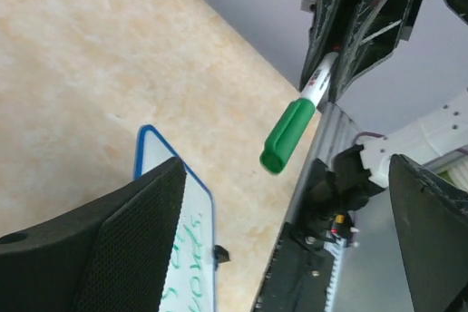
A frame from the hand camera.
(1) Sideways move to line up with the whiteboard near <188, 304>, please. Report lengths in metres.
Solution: 0.097 m left
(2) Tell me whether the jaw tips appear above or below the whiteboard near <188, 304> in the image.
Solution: Above
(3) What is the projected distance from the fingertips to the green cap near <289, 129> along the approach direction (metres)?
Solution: Approximately 0.025 m
